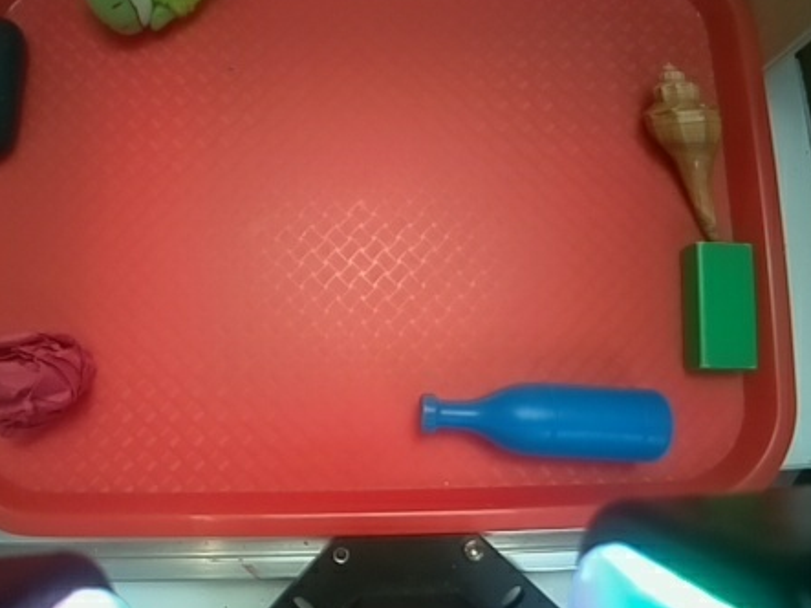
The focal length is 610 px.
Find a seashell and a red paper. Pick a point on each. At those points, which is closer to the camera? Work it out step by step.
Seashell: at (685, 134), depth ≈ 29.1 cm
Red paper: at (30, 381), depth ≈ 24.7 cm
Depths: 24.7 < 29.1
Closer: red paper
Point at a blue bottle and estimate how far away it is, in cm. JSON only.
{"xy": [548, 422], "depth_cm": 27.4}
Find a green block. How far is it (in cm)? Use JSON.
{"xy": [718, 306], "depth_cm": 28.8}
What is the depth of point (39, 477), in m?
0.28
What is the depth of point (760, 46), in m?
0.30
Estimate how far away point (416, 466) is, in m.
0.29
